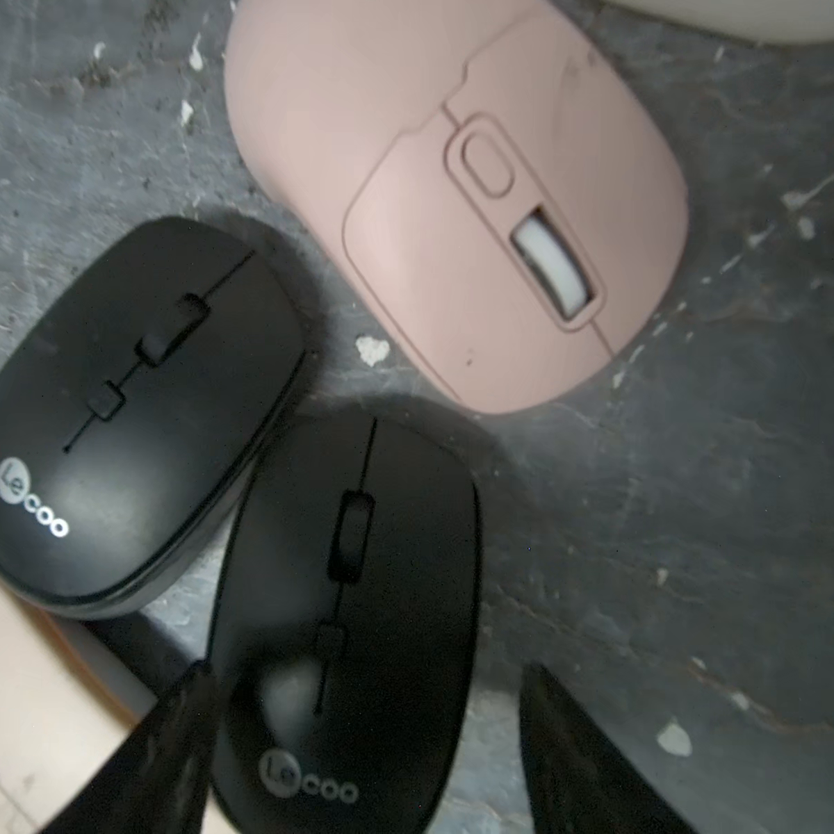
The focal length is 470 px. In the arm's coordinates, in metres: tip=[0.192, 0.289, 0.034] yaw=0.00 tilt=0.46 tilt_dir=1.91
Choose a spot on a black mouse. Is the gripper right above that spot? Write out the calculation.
Black mouse: at (351, 615)
Where the gripper would land: (376, 683)
Error right in the picture ≈ -0.005 m
Error up in the picture ≈ 0.012 m
Picture right, in the arm's axes = (cos(yaw), sin(yaw)) = (cos(0.00), sin(0.00)) = (1.000, 0.000)
Picture up, in the arm's axes = (-sin(yaw), cos(yaw)) = (0.000, 1.000)
Move = error right × picture right + error up × picture up = -0.005 × (1.000, 0.000) + 0.012 × (0.000, 1.000) = (-0.005, 0.012) m
New position = tip + move = (0.192, 0.289) + (-0.005, 0.012) = (0.187, 0.301) m
Distance to move = √((-0.005)² + 0.012²) = 0.013 m
Lined up (within 0.02 m)? 0.013 < 0.02, so yes
